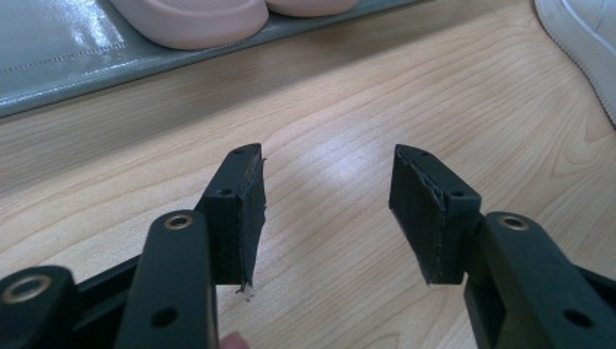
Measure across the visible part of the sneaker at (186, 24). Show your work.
Physical size: about 7.9 cm
Opposite edges: (131, 24), (263, 24)
Size in pixels = 263 - 131 = 132 px
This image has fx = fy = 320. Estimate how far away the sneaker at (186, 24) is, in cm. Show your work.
Depth = focal length * physical size / size in pixels = 320 * 7.9 / 132 = 19.2 cm
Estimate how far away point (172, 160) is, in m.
0.167
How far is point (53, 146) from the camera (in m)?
0.157
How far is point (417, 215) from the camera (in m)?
0.094
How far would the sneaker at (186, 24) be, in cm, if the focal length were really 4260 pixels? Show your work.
Depth = focal length * physical size / size in pixels = 4260 * 7.9 / 132 = 255.0 cm
